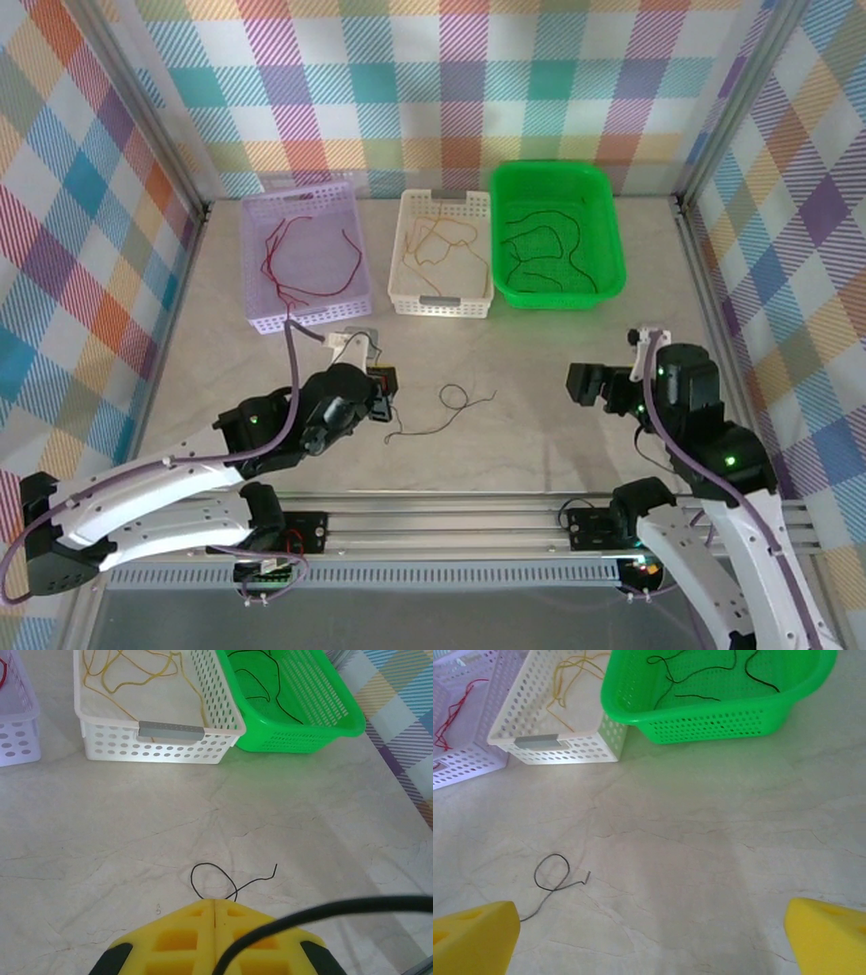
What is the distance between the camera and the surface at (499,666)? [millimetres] Depth: 531 mm.
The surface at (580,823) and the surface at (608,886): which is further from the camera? The surface at (580,823), I'd say.
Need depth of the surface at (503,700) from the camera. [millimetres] Depth: 528 mm.
